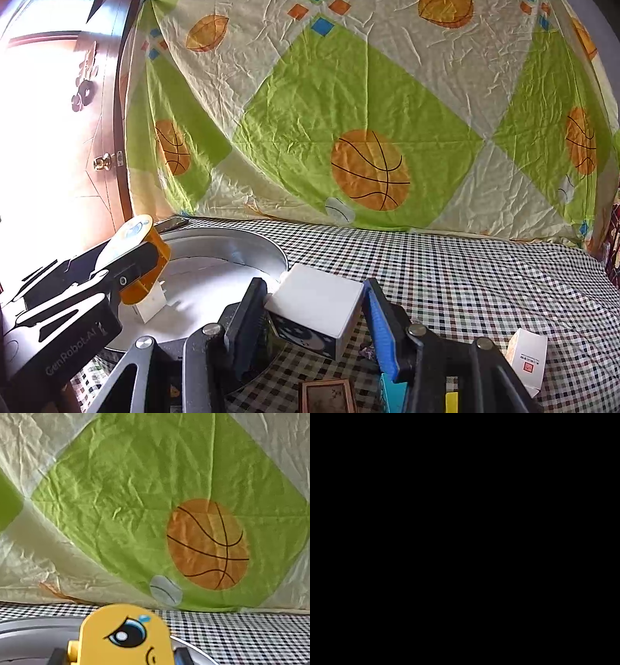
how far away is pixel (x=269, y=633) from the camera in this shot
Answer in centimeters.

44.9

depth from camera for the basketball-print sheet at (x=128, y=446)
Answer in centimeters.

46.0

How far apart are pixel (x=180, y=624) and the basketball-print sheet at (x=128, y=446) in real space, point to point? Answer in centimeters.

30.2

